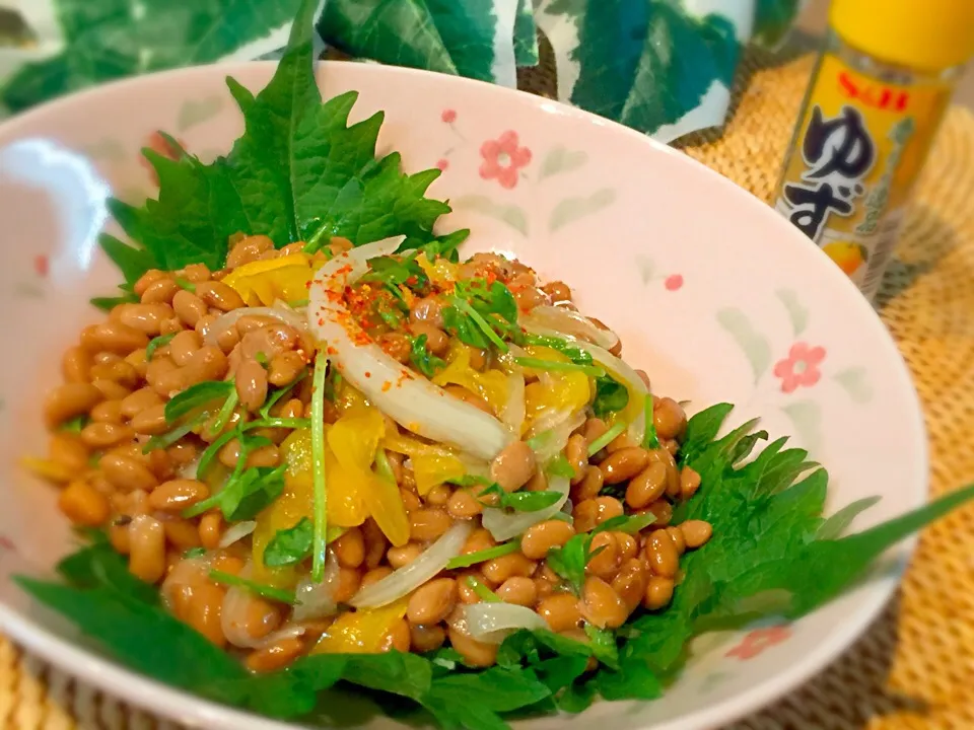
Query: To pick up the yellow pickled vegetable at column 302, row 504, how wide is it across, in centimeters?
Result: 1.6 centimeters
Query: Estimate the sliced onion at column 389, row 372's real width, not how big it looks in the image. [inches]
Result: 0.4 inches
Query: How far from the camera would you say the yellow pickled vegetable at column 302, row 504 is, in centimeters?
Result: 25.7 centimeters
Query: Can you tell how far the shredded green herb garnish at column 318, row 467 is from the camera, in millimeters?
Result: 257 millimeters
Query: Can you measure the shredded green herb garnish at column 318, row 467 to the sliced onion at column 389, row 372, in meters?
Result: 0.025 meters
